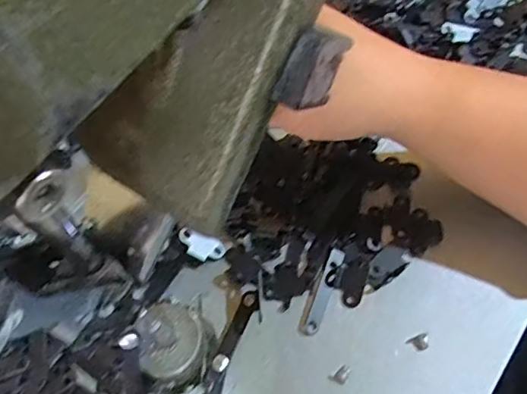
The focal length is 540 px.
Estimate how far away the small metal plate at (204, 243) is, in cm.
31.8
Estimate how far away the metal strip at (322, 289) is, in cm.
30.8
